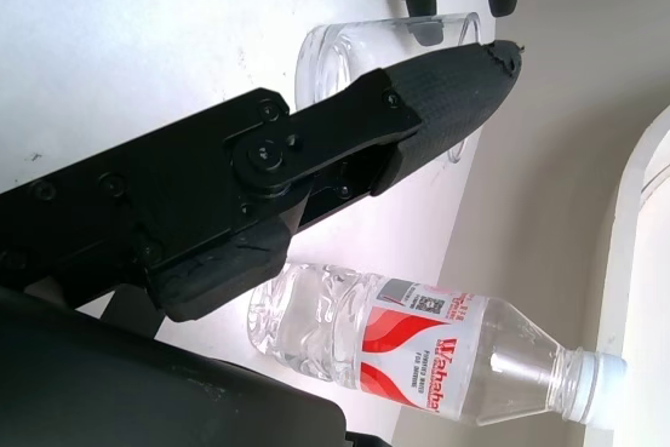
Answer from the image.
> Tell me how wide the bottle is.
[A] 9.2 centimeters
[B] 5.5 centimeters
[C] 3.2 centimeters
B
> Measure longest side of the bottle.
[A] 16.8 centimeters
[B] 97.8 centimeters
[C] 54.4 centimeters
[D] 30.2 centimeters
A
